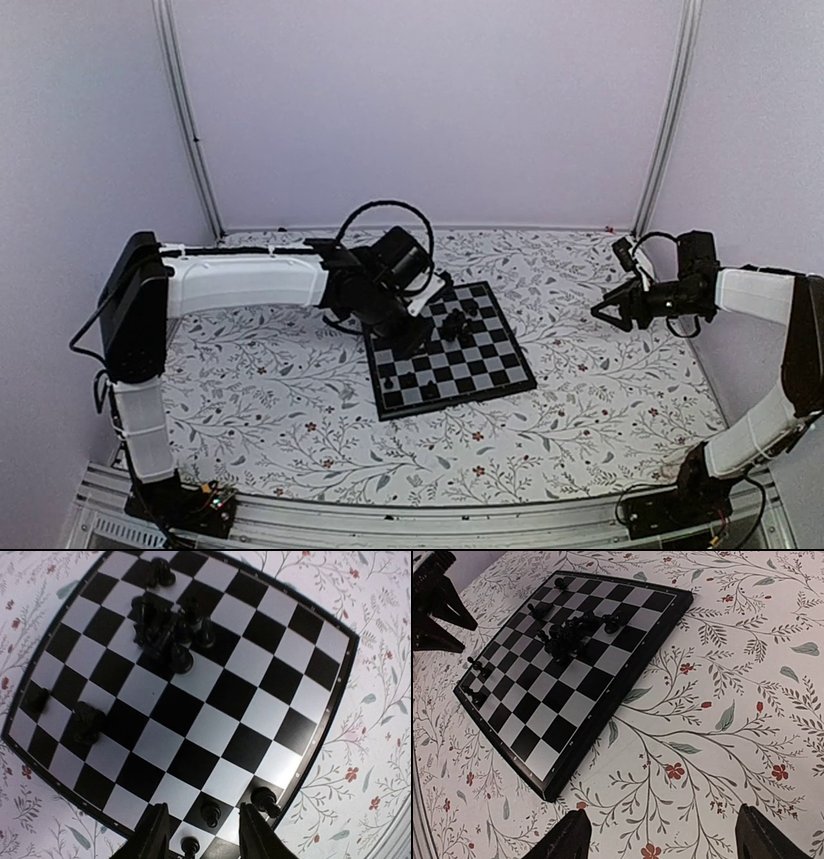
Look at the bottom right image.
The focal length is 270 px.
camera-to-board at (586, 689) distance: 270 mm
sideways alignment to the board at (586, 689): 74 mm to the left
